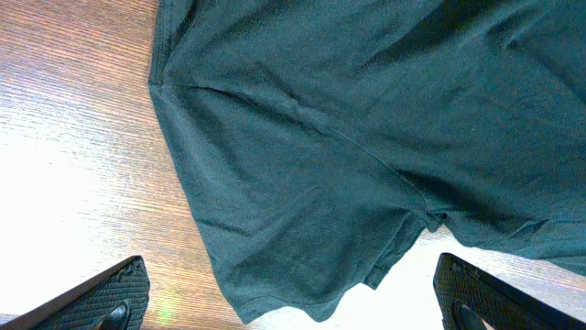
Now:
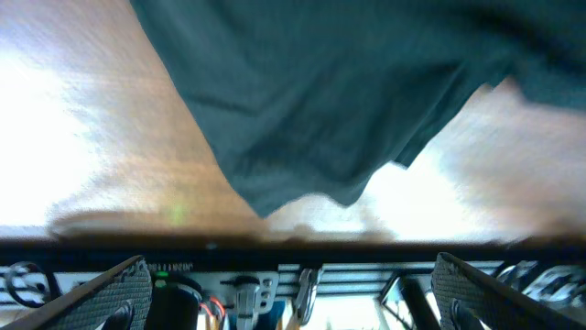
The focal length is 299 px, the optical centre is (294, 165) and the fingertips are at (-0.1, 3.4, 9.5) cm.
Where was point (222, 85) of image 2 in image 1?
[228, 213]
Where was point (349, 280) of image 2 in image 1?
out of view
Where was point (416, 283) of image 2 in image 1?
out of view
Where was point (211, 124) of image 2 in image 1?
[215, 240]
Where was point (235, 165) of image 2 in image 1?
[228, 275]
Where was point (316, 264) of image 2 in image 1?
out of view
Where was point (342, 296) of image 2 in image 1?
out of view
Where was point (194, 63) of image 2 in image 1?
[209, 197]
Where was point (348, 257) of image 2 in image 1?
out of view
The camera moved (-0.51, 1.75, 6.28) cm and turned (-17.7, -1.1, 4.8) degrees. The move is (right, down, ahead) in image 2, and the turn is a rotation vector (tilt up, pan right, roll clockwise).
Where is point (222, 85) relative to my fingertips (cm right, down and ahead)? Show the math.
In image 1: (228, 213)
Lens distortion: small
With the camera's turn undone = (228, 213) rotated by (17.7, 1.1, -4.8) degrees = (235, 125)
Shift in y = 125 − 85 = 40 px
Pixels from centre = 125 − 165 = -40 px
Depth = (focal length × move down − pixels from centre × move ahead) ÷ shift = (299 × 1.75 − (-40) × 6.28) ÷ 40 = (523.25 − (-251.2)) ÷ 40 = 774.45 ÷ 40 = 19.4 cm
Right of the camera = (x − centre x) × depth ÷ focal length = (222 − 294) × 19.4 ÷ 299 = -4.7 cm
Down from the camera = (y − centre y) × depth ÷ focal length = (85 − 165) × 19.4 ÷ 299 = -5.2 cm
From the fingertips = (right, down, depth) − fingertips = (-4.7, -5.2, 19.4) − (-0.1, 3.4, 9.5) = (-4.6, -8.6, 9.9) cm
Would closing now pinch that exact spot? no
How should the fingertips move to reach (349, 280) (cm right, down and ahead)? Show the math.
In image 1: out of view, so can't triangulate
Estimated depth ≈ 29.9 cm
Right of the camera = (x − centre x) × depth ÷ focal length = (349 − 294) × 29.9 ÷ 299 = 5.5 cm
Down from the camera = (y − centre y) × depth ÷ focal length = (280 − 165) × 29.9 ÷ 299 = 11.5 cm
From the fingertips = (right, down, depth) − fingertips = (5.5, 11.5, 29.9) − (-0.1, 3.4, 9.5) = (5.6, 8.1, 20.4) cm
Would closing now pinch that exact spot? no
